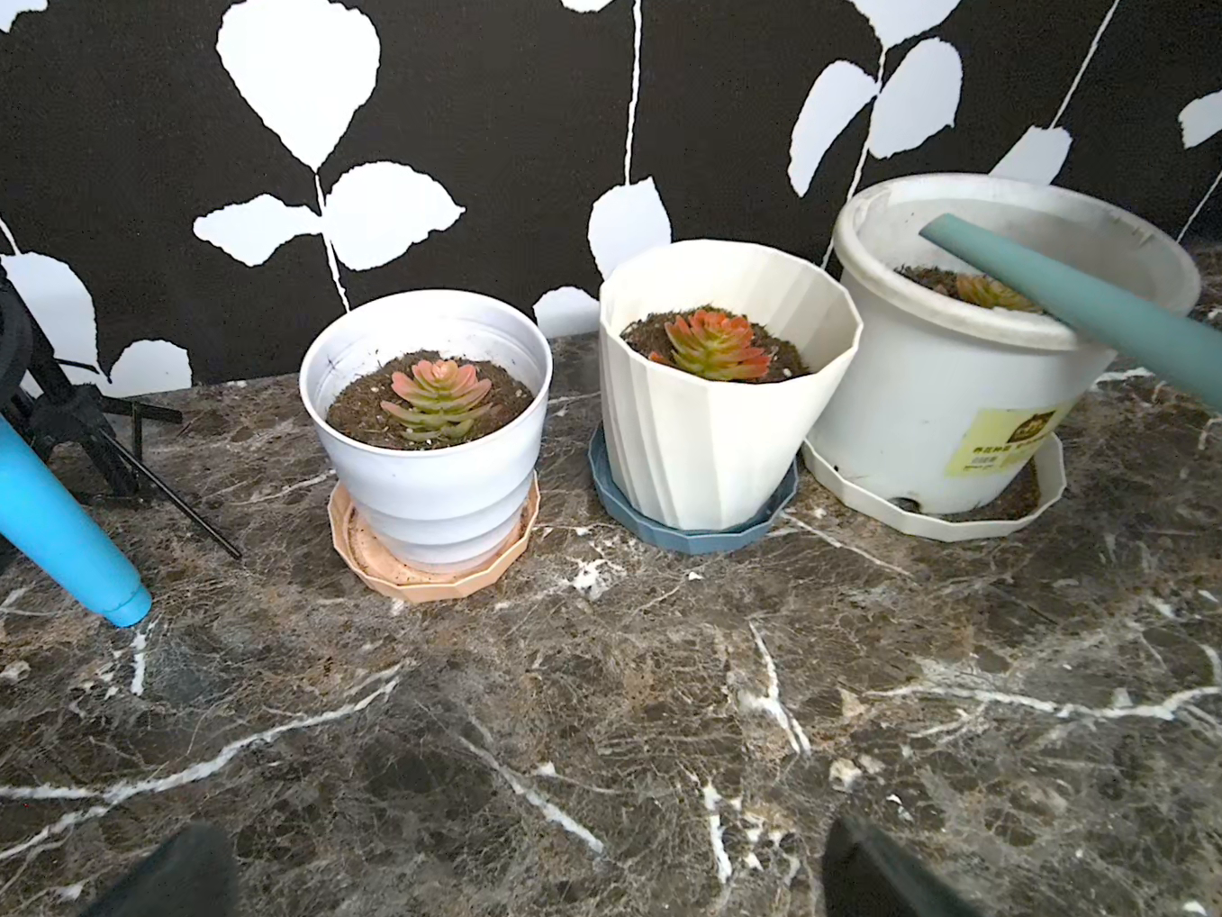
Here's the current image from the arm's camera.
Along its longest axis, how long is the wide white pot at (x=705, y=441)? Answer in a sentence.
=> I make the wide white pot at (x=705, y=441) about 16.4 centimeters.
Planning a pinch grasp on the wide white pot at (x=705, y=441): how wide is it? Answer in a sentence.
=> I'd put it at 11.7 centimeters.
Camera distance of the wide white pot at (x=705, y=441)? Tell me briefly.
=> Somewhere near 31.3 centimeters.
